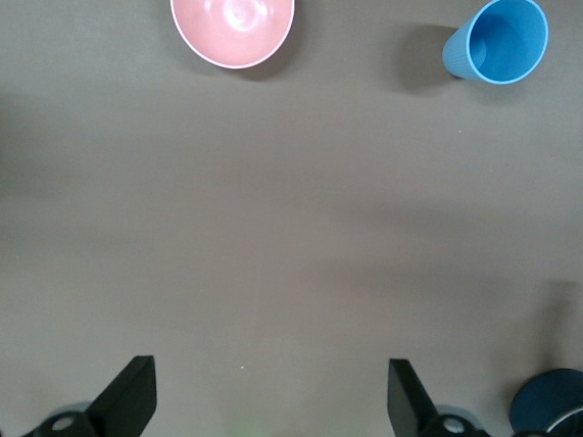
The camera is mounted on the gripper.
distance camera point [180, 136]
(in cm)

Roughly 52.2 cm from the viewpoint.

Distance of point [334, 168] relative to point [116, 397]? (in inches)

Roughly 17.4 in in a straight line.

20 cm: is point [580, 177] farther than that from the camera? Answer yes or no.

yes

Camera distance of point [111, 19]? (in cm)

Roughly 48.5 cm.

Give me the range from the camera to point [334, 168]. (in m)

Maybe 0.531 m.

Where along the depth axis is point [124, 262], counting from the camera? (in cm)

Roughly 57.2 cm.

